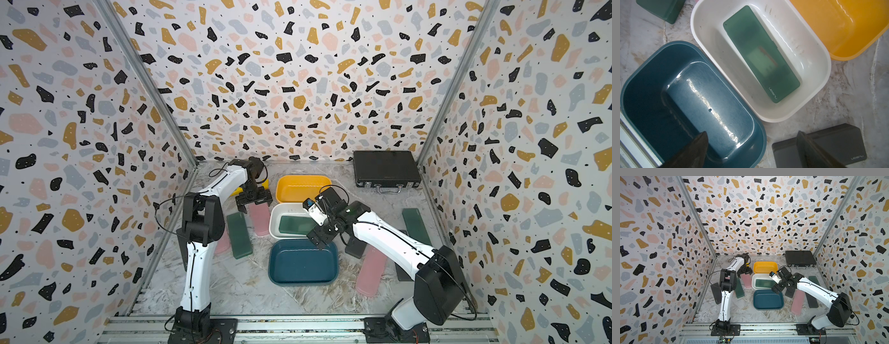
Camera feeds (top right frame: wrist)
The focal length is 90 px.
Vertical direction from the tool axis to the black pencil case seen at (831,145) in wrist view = down
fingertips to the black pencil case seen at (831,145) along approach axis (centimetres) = 6.5
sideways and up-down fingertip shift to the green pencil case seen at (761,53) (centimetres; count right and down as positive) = 1.7, -5.0
